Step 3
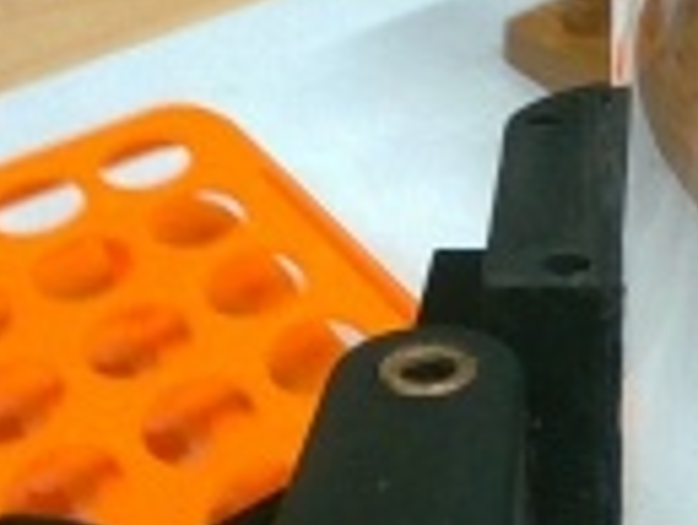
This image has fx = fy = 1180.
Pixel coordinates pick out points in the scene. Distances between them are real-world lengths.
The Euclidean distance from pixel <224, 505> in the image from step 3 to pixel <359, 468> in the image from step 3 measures 12.7 centimetres.
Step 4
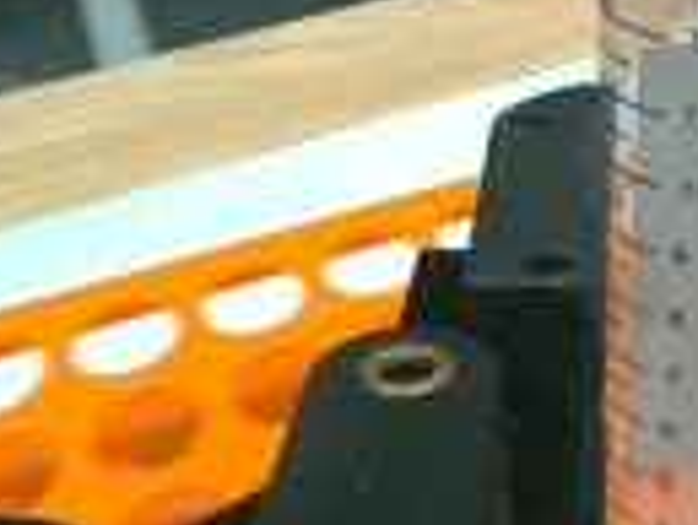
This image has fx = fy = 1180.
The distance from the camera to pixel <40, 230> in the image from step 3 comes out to 26.1 centimetres.
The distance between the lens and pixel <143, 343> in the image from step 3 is 21.8 centimetres.
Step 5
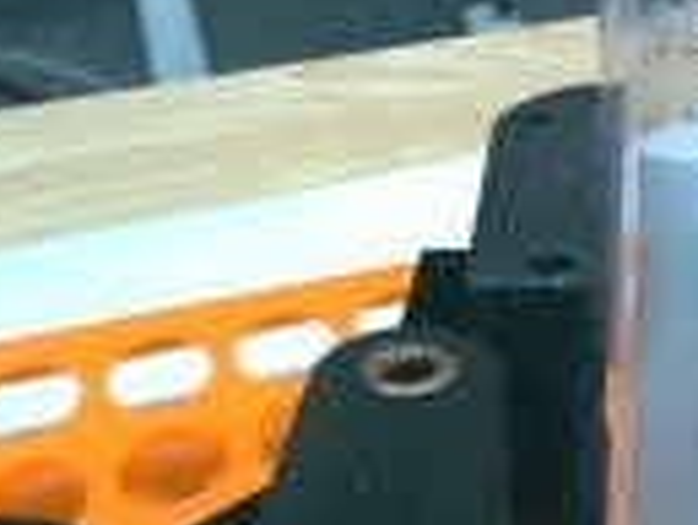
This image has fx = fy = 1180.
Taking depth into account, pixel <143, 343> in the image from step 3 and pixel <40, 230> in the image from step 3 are 5.5 centimetres apart.
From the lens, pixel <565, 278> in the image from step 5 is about 7.0 centimetres away.
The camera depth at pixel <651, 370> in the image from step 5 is 9.0 centimetres.
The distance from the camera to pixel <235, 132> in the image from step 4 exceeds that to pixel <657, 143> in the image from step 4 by 30.0 centimetres.
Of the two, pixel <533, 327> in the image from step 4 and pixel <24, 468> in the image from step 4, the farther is pixel <24, 468> in the image from step 4.
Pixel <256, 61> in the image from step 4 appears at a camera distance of 40.7 centimetres.
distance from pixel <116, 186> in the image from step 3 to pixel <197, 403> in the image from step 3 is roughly 5.9 centimetres
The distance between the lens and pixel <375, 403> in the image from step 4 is 6.9 centimetres.
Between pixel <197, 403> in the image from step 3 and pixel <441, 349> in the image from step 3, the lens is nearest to pixel <441, 349> in the image from step 3.
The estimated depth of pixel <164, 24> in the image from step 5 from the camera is 158.0 centimetres.
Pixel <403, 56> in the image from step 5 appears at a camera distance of 42.9 centimetres.
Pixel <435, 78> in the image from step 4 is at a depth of 38.9 centimetres.
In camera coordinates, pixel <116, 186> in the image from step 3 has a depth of 24.5 centimetres.
